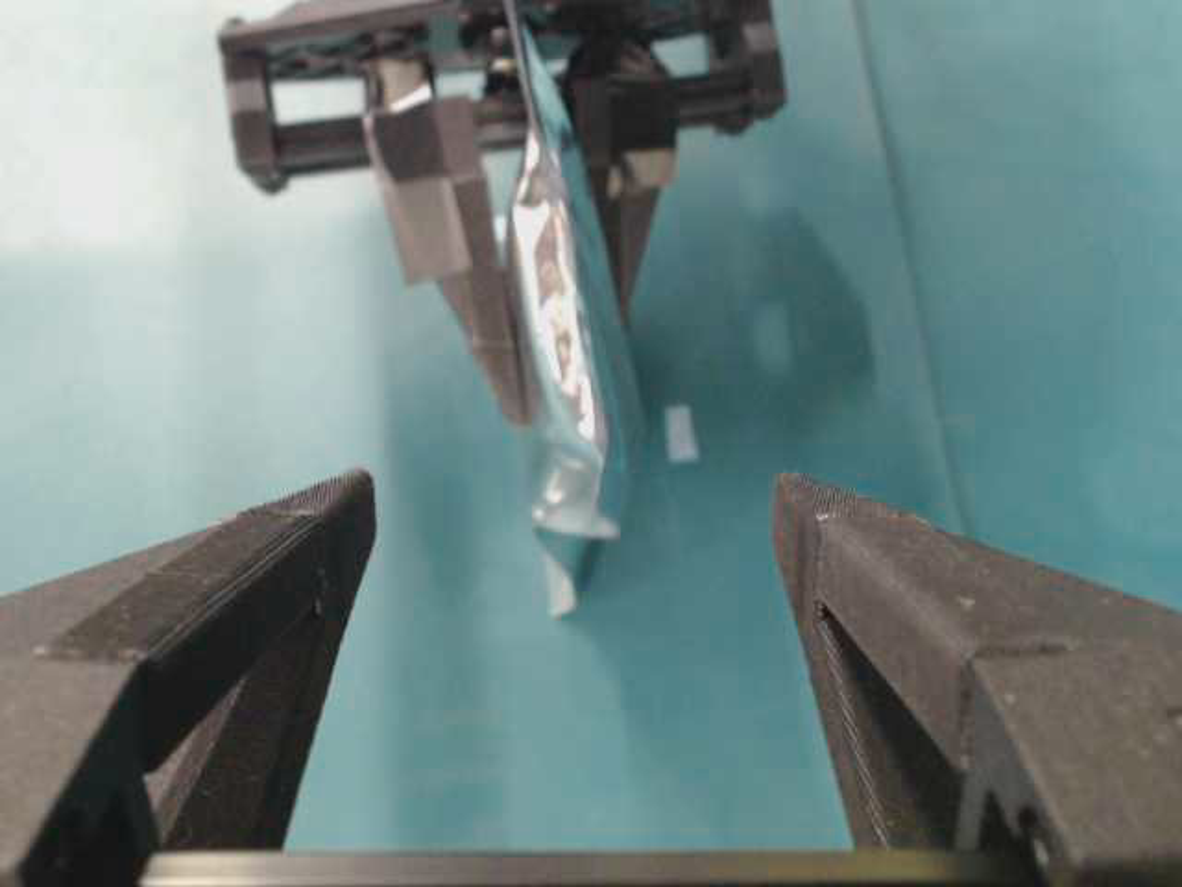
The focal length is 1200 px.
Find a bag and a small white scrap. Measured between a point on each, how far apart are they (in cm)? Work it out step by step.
Bag: pixel (564, 370), depth ~ 26.4 cm
Small white scrap: pixel (682, 435), depth ~ 39.6 cm
Difference in the image plane ~ 3.9 cm
Depth difference = 39.6 - 26.4 = 13.2 cm
Straight-line distance = sqrt(difference in the image plane**2 + depth difference**2) = sqrt(3.9**2 + 13.2**2) = 13.8 cm
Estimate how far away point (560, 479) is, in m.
0.292
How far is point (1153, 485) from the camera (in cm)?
39.6
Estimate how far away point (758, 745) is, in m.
0.368
